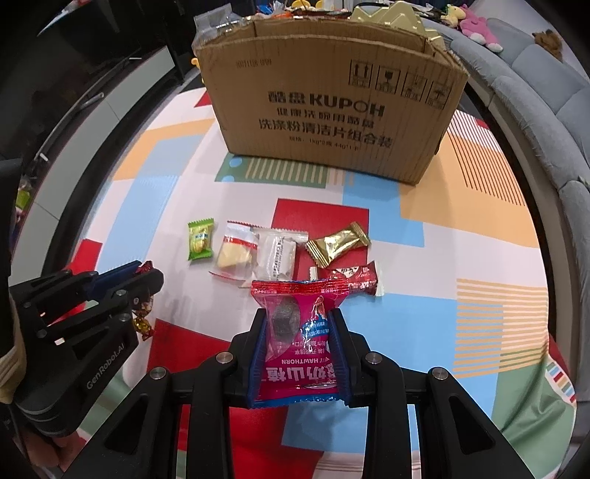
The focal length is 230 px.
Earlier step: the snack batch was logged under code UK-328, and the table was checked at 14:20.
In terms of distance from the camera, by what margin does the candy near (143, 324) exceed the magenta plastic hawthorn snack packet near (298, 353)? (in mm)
44
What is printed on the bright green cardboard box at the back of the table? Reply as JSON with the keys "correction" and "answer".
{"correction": "The cardboard box is brown, not bright green.", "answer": "It has dark Chinese text, the word KUPOH and some handling symbols."}
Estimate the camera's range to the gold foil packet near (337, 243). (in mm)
199
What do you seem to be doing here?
I seem to be picking up small wrapped snacks from the table.
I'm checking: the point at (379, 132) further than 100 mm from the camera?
Yes
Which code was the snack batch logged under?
Code UK-328.
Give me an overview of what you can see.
A table with a colourful patterned cloth holds a brown cardboard box and several small wrapped snacks. A magenta packet is at my gripper's jaws, and another black gripper is at the left. A grey sofa with plush toys on it is at the upper right.
